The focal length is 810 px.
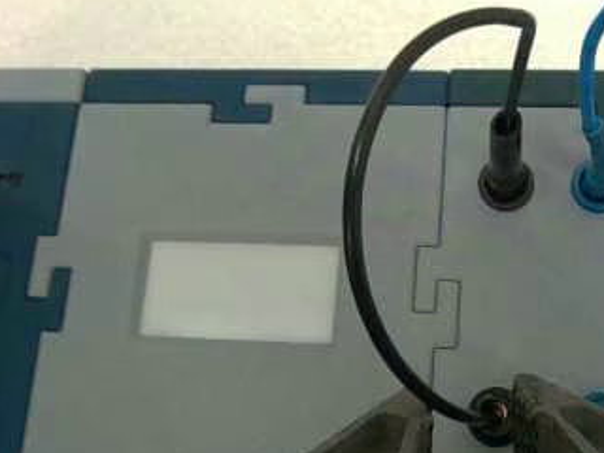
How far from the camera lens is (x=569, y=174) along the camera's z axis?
7.44 inches

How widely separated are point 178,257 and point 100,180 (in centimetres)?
3.1

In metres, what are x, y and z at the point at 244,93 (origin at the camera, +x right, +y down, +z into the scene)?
(-0.014, -0.035, 0.218)

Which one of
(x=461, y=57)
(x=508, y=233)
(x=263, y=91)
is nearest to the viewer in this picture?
(x=508, y=233)

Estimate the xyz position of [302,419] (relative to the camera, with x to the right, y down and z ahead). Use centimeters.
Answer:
(0.1, 4.6, 18.9)

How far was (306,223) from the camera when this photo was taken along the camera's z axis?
20.3 centimetres

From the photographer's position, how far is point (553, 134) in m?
0.193

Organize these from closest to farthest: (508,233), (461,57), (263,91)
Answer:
1. (508,233)
2. (263,91)
3. (461,57)

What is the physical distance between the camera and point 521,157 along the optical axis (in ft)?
0.634

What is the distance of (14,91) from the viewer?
23.5 centimetres

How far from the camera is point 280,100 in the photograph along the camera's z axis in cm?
21.4

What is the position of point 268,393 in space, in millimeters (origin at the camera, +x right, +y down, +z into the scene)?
(-7, 40, 193)

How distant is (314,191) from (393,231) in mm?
23

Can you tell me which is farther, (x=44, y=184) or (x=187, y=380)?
(x=44, y=184)

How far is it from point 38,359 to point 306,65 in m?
0.157

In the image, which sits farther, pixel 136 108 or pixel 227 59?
pixel 227 59

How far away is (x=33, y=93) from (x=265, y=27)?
116mm

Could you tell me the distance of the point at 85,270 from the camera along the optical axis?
0.214m

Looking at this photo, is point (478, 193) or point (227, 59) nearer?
point (478, 193)

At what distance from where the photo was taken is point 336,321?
0.194 metres

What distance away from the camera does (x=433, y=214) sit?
0.640ft

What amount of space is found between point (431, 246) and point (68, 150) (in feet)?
0.329
